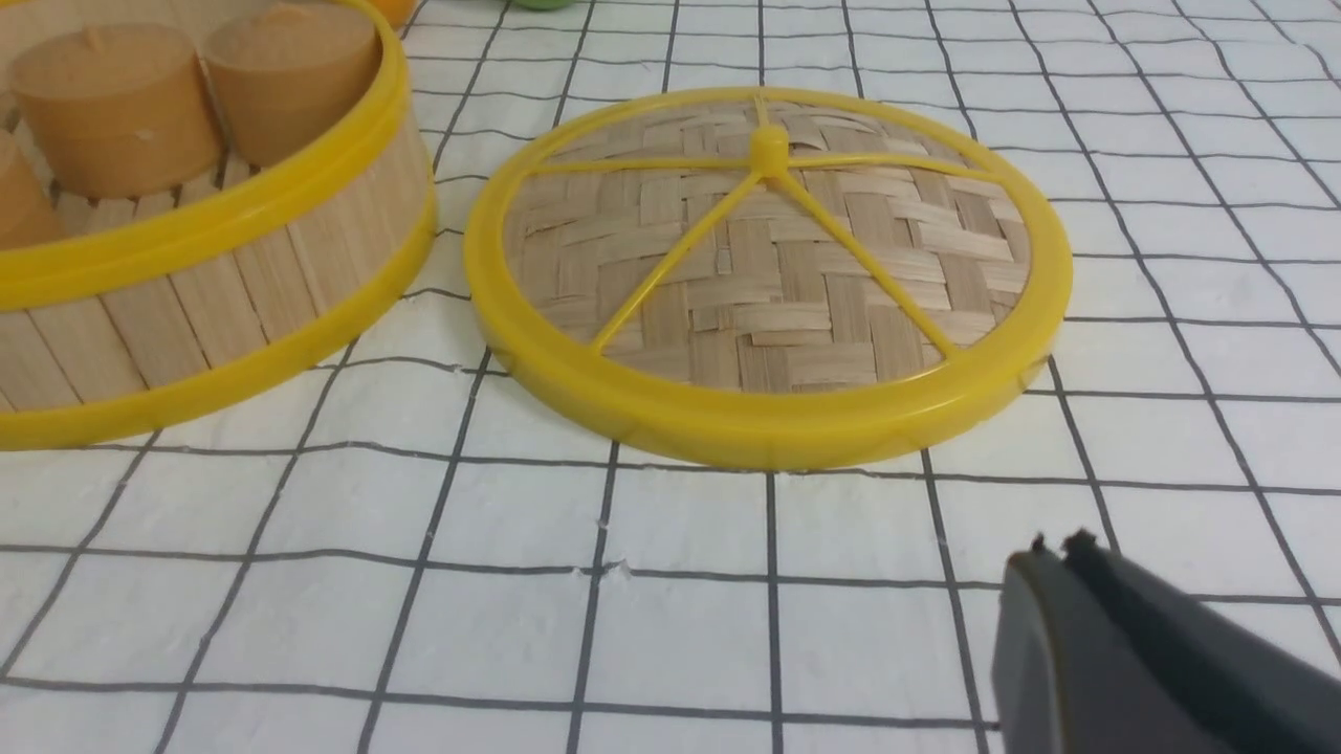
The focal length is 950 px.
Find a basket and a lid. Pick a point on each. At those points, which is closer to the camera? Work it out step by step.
Basket: at (210, 304), depth ~ 30.3 cm
Lid: at (767, 275), depth ~ 33.4 cm
Comparison: 30.3 < 33.4
Closer: basket
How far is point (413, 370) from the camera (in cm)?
34.4
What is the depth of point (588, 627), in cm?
26.7
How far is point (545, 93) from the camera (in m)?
0.502
